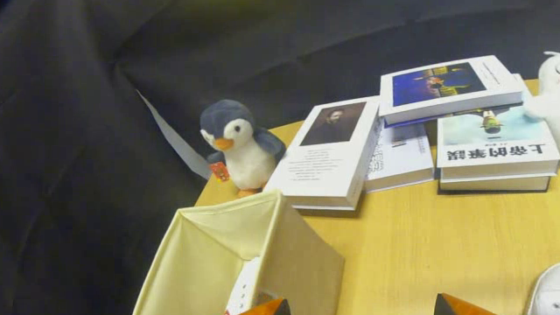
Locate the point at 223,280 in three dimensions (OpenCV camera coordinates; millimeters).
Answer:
(-101, 214, 412)

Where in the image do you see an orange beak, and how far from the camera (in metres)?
[223, 144], 0.516 metres

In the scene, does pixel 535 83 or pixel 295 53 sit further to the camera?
pixel 295 53

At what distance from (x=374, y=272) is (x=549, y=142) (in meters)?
0.313

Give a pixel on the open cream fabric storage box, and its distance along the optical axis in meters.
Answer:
(238, 285), 0.422 meters

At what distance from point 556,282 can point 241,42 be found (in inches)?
35.10

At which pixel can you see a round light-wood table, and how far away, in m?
(458,259), 0.276 m

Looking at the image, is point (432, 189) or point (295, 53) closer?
point (432, 189)

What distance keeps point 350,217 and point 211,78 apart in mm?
705

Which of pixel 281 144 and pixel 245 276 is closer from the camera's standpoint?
pixel 245 276

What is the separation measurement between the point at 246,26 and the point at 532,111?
71.6cm

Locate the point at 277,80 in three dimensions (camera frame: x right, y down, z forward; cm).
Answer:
(-1.7, -26.0, 82.2)

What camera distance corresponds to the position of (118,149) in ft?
3.126

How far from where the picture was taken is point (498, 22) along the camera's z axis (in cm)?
45.0

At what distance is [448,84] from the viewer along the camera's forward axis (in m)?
0.418

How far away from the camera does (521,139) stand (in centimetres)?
27.8

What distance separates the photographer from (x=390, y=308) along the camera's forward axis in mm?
280

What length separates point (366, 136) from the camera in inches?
18.27

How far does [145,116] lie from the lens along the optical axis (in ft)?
3.445

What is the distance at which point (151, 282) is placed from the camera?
1.040 feet
